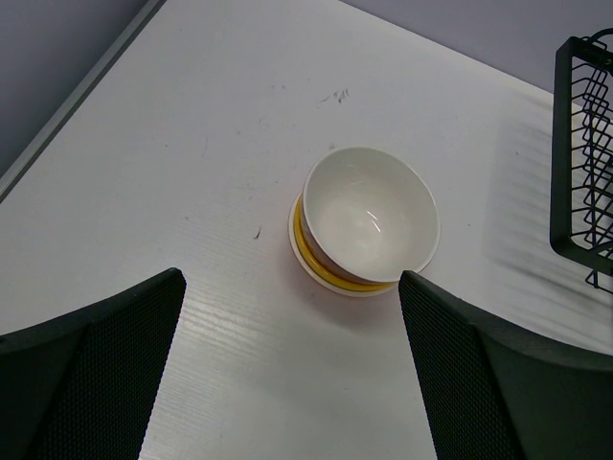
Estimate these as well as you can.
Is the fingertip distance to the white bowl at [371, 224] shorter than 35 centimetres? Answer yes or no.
Yes.
